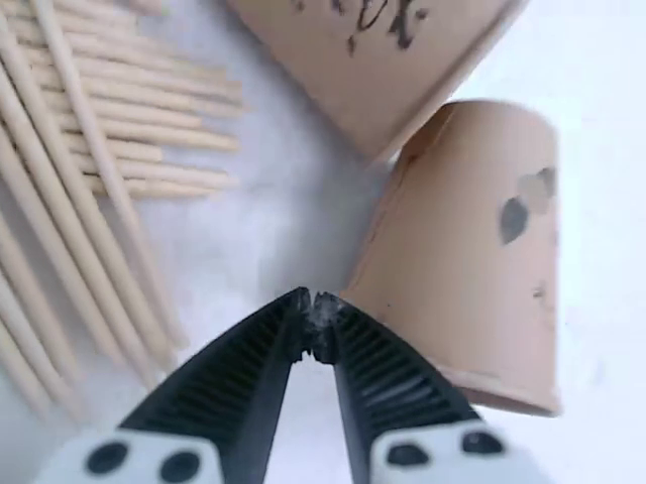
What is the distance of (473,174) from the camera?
141 mm

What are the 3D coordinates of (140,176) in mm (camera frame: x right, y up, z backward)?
(-64, 22, -151)

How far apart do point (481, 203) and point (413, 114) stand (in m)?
0.036

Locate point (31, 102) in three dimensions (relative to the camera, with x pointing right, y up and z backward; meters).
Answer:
(-0.089, 0.041, -0.134)

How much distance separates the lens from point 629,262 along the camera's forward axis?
247 millimetres

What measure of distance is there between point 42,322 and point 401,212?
0.114 meters

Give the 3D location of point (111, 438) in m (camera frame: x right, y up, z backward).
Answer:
(-0.037, -0.033, -0.077)

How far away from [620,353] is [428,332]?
172 mm

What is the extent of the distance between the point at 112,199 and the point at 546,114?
0.671 ft

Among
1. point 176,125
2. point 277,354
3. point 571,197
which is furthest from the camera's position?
point 571,197

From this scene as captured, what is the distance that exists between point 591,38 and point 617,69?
0.077 feet

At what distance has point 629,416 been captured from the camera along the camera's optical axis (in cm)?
23.6

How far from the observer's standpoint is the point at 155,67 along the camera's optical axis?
153 mm

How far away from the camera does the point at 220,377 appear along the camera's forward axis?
9.8 cm

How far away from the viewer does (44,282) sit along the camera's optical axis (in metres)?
0.139

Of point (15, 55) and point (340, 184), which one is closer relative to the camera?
point (15, 55)

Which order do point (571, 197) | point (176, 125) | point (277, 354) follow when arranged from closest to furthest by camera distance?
point (277, 354) → point (176, 125) → point (571, 197)

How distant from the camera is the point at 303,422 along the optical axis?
17.4 cm

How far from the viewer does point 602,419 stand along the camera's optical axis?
0.228 m

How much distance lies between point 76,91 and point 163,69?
0.029m

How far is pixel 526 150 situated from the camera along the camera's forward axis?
0.144 metres

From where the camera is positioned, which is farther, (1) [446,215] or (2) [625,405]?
(2) [625,405]

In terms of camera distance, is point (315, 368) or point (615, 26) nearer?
point (315, 368)
